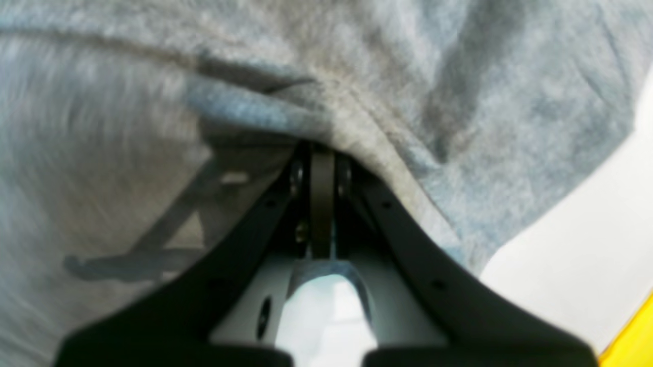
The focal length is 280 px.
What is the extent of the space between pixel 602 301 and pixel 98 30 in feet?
1.03

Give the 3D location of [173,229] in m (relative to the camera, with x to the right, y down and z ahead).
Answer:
(-0.062, 0.019, 0.113)

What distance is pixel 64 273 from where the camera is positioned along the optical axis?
0.379 feet

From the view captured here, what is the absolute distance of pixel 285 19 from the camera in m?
0.10

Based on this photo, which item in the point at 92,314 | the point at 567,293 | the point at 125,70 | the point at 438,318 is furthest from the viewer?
the point at 567,293

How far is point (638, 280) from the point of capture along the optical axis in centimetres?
18.9

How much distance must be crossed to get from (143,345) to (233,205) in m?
0.07

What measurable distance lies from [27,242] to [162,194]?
0.06 metres

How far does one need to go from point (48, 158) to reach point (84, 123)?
0.02 m

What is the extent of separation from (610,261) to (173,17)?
0.26 m

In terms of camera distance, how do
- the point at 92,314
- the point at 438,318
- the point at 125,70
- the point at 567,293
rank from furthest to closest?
the point at 567,293
the point at 92,314
the point at 125,70
the point at 438,318

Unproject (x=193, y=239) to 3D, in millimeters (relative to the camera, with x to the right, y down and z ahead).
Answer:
(-55, 23, 114)

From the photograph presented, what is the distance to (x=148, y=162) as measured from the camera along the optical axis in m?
0.10

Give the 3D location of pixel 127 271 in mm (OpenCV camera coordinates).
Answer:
(-86, 38, 120)

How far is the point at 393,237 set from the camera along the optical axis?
0.227 ft

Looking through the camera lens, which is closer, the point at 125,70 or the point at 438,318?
the point at 438,318

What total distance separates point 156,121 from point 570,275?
0.786 ft

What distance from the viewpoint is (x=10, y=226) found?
104 millimetres

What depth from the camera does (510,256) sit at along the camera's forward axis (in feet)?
0.51

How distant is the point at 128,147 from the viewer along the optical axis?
9.8 cm

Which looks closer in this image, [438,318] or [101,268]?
[438,318]

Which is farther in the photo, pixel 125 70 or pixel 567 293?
pixel 567 293

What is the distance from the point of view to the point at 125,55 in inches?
3.52
